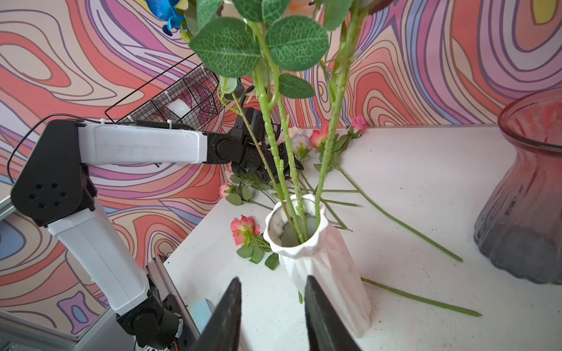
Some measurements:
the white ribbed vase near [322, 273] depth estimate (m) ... 0.20
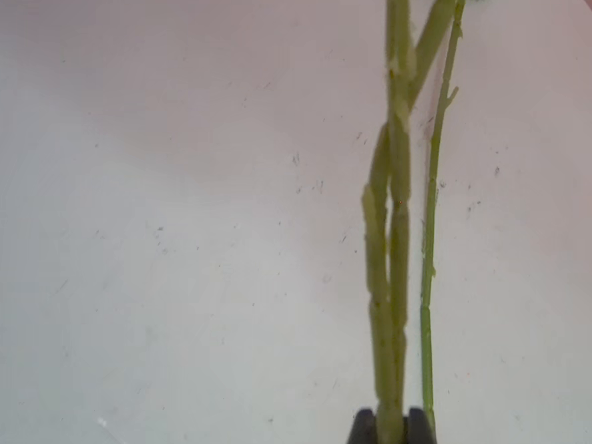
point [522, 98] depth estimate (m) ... 0.28
